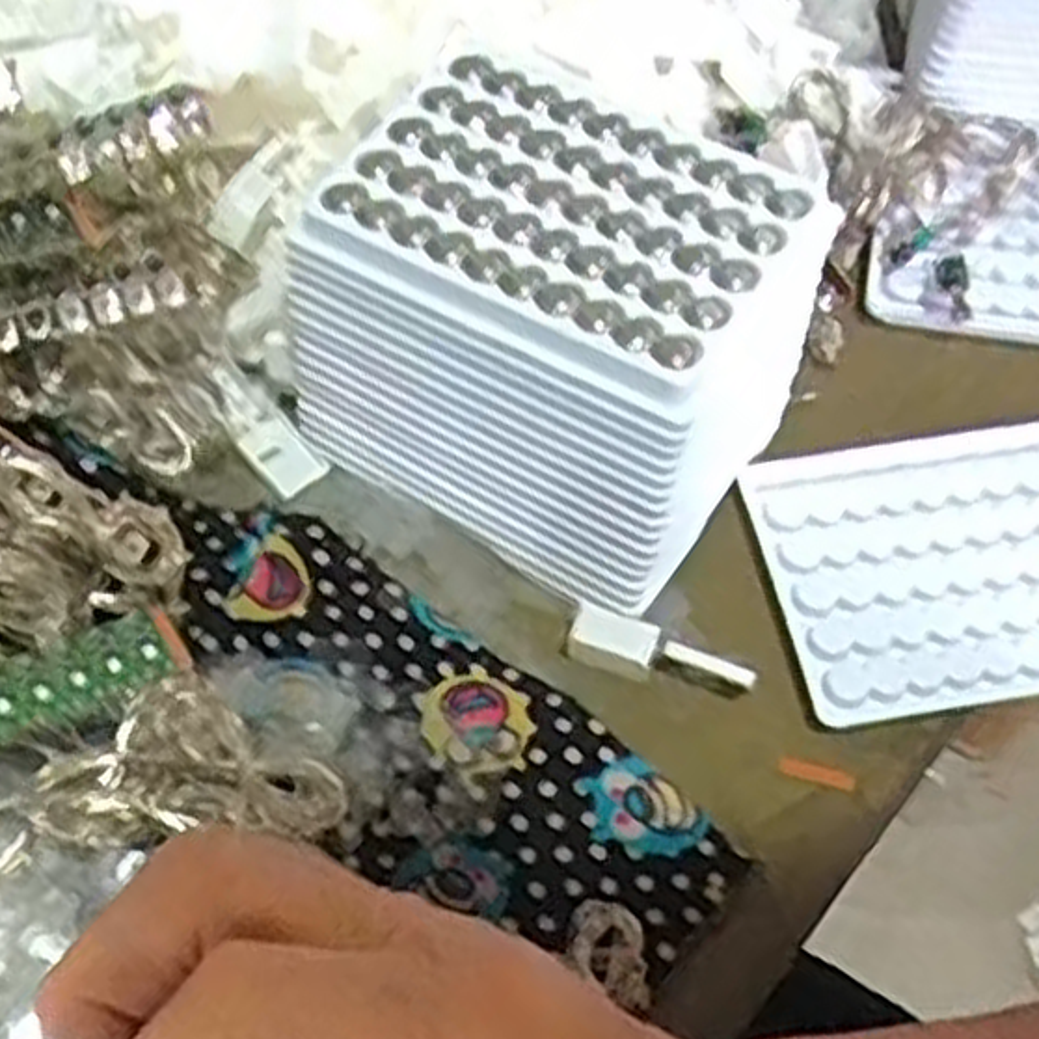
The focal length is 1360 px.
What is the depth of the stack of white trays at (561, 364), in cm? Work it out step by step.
Endpoints: (318, 184), (771, 441)
Physical size ≈ 15.4 cm
Size in the image = sqrt((771 - 318)^2 + (441 - 184)^2) = 521 px
Depth = focal length * physical size / size in the image = 1360 * 15.4 / 521 = 40.2 cm
